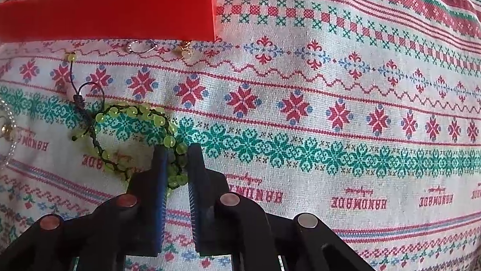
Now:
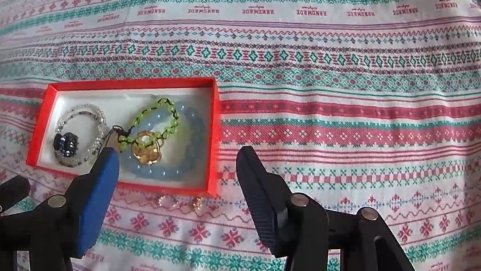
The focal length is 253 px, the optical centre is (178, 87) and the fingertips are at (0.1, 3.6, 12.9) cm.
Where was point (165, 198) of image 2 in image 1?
[139, 42]
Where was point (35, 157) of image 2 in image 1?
out of view
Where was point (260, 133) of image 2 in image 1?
out of view
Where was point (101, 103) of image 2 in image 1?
out of view
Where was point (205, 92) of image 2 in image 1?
out of view
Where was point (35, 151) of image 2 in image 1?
out of view
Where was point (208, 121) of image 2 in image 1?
out of view
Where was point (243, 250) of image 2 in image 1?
[260, 122]
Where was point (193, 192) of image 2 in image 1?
out of view
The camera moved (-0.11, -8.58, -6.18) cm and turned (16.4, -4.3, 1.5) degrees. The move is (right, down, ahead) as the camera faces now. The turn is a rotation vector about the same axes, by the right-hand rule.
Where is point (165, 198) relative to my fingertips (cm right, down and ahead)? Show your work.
Same point in image 1: (139, 42)
Lens distortion: too large to triangulate
Estimated depth: about 22.1 cm
Right of the camera: about -1.2 cm
Down from the camera: about 10.3 cm
Offset = (right, down, depth) - fingertips = (-1.2, 10.3, 22.1) - (0.1, 3.6, 12.9) = (-1.3, 6.7, 9.2) cm
Is that point where the fingertips would close? no
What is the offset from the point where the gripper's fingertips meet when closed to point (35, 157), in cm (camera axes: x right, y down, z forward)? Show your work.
Same point in image 1: out of view, so can't triangulate
Estimated depth: about 22.1 cm
Right of the camera: about -14.6 cm
Down from the camera: about 7.2 cm
Offset = (right, down, depth) - fingertips = (-14.6, 7.2, 22.1) - (0.1, 3.6, 12.9) = (-14.7, 3.6, 9.2) cm
Is that point where the fingertips would close? no
